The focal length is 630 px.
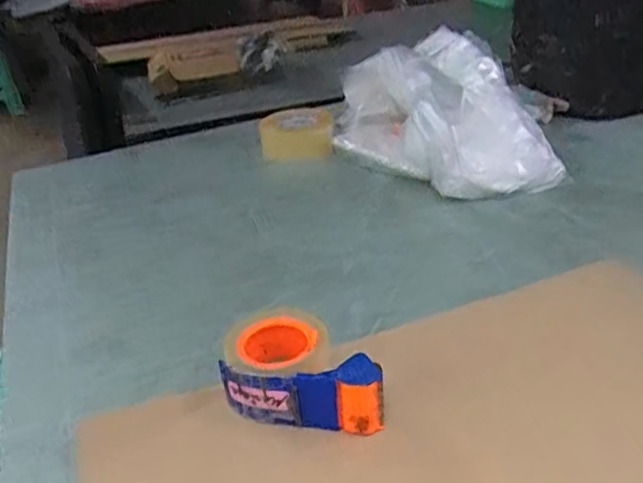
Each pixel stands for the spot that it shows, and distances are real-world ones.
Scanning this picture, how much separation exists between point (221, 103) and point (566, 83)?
5.199ft

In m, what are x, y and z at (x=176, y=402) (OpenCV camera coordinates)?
(-0.141, 0.157, 0.619)

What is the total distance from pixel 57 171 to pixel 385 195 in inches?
26.87

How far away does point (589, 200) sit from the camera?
0.96m

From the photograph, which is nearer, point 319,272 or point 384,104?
point 319,272

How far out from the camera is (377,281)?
2.601 ft

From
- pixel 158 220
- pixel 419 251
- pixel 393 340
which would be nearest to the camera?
pixel 393 340

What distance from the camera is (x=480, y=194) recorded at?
987 millimetres

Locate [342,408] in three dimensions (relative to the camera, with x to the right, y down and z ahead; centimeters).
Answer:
(1.9, 14.6, 55.7)

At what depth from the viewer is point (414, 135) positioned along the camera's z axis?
38.93 inches

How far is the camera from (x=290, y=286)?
31.85 inches

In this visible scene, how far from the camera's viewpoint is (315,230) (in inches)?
35.81

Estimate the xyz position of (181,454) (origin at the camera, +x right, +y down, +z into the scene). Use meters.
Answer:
(-0.131, 0.200, 0.596)

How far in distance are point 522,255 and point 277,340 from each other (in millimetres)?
359

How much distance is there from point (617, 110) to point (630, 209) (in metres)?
0.41

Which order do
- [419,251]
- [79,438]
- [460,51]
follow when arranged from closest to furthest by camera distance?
1. [79,438]
2. [419,251]
3. [460,51]

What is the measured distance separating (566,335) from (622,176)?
47.2 centimetres

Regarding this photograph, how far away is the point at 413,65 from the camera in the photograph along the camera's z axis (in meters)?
1.18

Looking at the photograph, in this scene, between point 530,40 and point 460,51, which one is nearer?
point 460,51

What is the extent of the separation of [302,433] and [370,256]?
1.033 feet

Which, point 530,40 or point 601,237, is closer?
point 601,237

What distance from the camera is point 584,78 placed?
1.27 m

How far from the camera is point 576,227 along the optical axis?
877 mm
